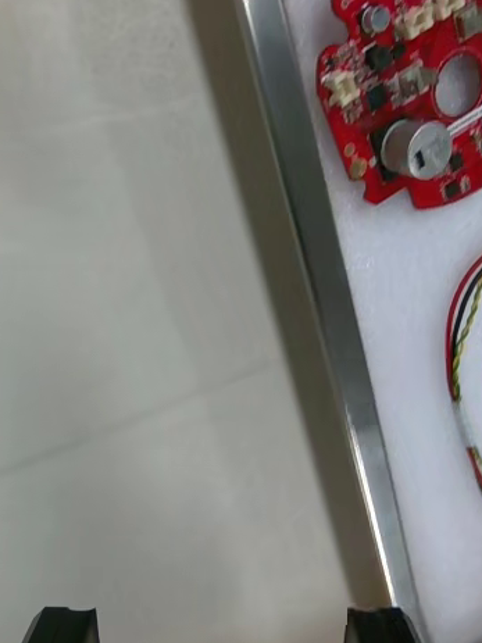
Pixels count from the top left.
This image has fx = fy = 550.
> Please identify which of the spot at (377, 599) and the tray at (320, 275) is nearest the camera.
The tray at (320, 275).
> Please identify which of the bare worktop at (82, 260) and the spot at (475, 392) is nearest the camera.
The bare worktop at (82, 260).
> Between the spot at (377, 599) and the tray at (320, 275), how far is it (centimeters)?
About 15.8 cm.
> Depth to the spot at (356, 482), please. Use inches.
About 8.9 in.
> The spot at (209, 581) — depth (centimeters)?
About 21.6 cm.
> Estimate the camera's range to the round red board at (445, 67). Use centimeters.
About 19.0 cm.
